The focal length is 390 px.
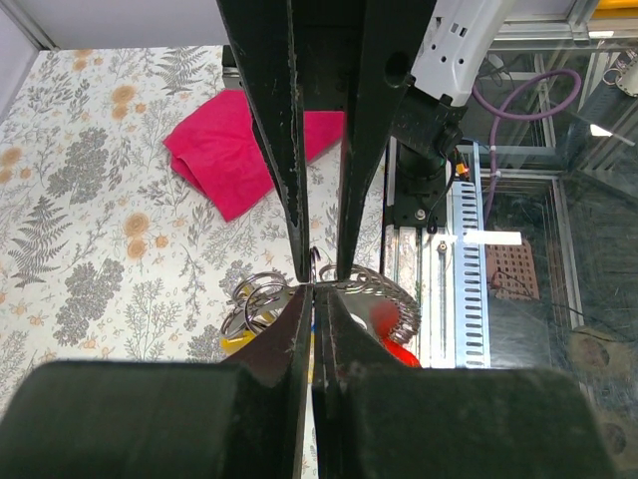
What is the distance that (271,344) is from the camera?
8.7 centimetres

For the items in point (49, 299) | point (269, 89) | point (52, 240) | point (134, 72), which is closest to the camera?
point (269, 89)

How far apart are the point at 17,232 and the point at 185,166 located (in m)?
0.292

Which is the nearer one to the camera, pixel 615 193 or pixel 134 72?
pixel 615 193

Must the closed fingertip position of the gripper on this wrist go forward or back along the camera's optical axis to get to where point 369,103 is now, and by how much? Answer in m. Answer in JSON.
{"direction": "back", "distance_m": 0.031}

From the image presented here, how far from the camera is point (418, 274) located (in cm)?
50.3

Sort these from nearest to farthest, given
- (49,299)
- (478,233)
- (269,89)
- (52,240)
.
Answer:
(269,89)
(478,233)
(49,299)
(52,240)

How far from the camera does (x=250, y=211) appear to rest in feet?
1.865

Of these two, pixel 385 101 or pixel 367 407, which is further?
pixel 385 101

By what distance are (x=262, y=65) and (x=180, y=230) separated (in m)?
0.498

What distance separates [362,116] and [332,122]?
1.628ft

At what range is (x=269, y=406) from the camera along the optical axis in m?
0.047

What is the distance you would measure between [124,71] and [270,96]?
75.7 cm

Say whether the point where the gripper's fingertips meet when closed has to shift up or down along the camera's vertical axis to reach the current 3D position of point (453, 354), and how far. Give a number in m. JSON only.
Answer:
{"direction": "down", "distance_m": 0.112}

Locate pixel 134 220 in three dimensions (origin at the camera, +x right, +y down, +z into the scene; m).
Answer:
(-0.285, -0.037, 0.587)

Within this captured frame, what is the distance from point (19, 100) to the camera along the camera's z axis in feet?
2.378

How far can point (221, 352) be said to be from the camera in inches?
19.33

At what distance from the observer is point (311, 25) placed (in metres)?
0.112

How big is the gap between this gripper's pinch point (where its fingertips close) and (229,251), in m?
0.416

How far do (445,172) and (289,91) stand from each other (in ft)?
1.565

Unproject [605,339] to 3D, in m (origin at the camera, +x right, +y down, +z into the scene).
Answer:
(0.331, 0.111, 0.447)

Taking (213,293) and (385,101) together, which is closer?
(385,101)

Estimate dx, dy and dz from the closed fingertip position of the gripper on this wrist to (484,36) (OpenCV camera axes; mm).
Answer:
(168, -227, 235)

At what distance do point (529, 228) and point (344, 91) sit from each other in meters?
0.469

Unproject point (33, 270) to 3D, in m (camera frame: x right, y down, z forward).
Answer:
(-0.430, 0.039, 0.572)

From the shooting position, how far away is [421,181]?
1.778 ft

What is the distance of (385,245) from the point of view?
20.68 inches
